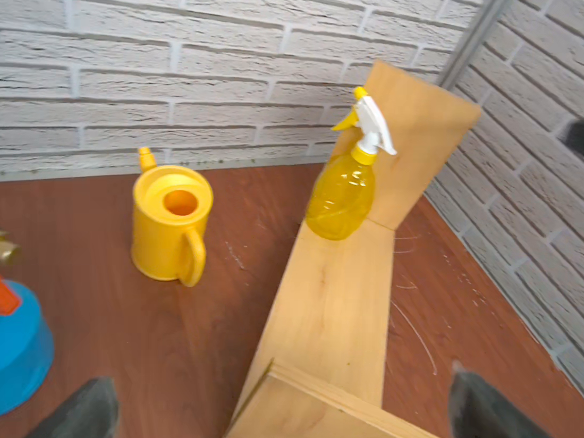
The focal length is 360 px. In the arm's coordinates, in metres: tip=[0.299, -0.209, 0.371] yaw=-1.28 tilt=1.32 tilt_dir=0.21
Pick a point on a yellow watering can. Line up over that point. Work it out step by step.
Yellow watering can: at (171, 190)
Where the gripper would land: below the image
Error right in the image: about -0.076 m
Error up in the image: about 0.293 m
Image right, in the arm's axes = (cos(yaw), sin(yaw)) = (cos(-1.28), sin(-1.28)) = (0.287, -0.958)
Image up, in the arm's axes = (-sin(yaw), cos(yaw)) = (0.958, 0.287)
Move = error right * image right + error up * image up = -0.076 * (0.287, -0.958) + 0.293 * (0.958, 0.287) = (0.259, 0.157) m
Target = tip + move = (0.299, -0.209) + (0.259, 0.157) = (0.558, -0.052) m
Distance to move = sqrt(0.259^2 + 0.157^2) = 0.303 m
Lined up to begin with (within 0.02 m)? 0.303 >= 0.02, so no
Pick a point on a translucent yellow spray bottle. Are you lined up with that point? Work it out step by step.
Translucent yellow spray bottle: at (345, 185)
Where the gripper would land: below the image
Error right in the image: about 0.145 m
Error up in the image: about 0.327 m
Image right, in the arm's axes = (cos(yaw), sin(yaw)) = (cos(-1.28), sin(-1.28)) = (0.287, -0.958)
Image up, in the arm's axes = (-sin(yaw), cos(yaw)) = (0.958, 0.287)
Move = error right * image right + error up * image up = 0.145 * (0.287, -0.958) + 0.327 * (0.958, 0.287) = (0.355, -0.045) m
Target = tip + move = (0.299, -0.209) + (0.355, -0.045) = (0.654, -0.254) m
Distance to move = sqrt(0.355^2 + (-0.045)^2) = 0.358 m
Lined up (within 0.02 m)? 0.358 >= 0.02, so no
